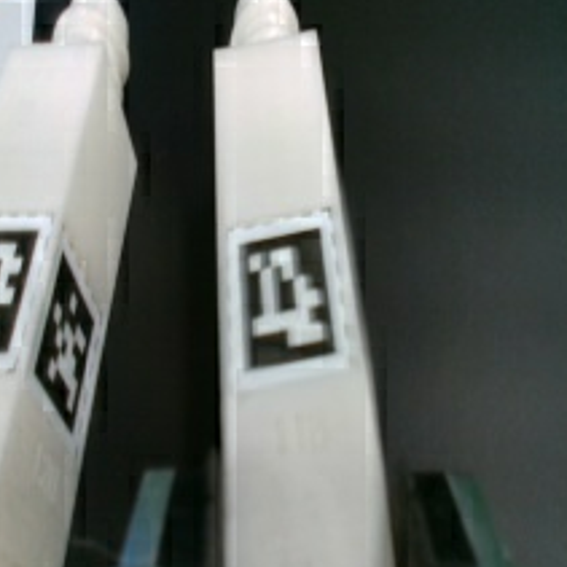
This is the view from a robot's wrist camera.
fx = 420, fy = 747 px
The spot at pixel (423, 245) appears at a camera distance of 5 in.
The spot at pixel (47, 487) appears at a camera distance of 4 in.
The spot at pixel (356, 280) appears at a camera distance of 5 in.
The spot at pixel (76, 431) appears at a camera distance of 4 in.
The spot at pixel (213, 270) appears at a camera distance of 5 in.
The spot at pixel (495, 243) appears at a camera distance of 5 in.
